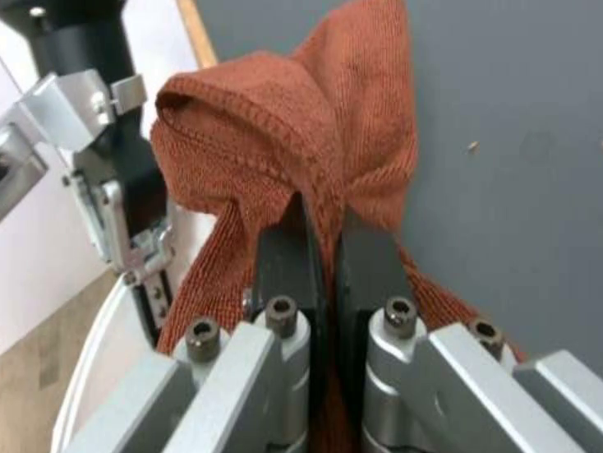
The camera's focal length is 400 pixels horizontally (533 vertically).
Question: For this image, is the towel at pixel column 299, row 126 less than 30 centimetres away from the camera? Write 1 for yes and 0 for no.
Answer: 1

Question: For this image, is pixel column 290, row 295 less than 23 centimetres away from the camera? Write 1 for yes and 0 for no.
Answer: 1

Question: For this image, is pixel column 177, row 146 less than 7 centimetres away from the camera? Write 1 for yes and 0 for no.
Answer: 0

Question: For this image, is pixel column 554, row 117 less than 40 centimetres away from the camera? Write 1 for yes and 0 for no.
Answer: 1

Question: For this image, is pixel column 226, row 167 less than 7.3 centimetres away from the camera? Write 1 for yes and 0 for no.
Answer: 0

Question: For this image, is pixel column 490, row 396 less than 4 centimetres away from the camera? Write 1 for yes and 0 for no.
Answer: 0

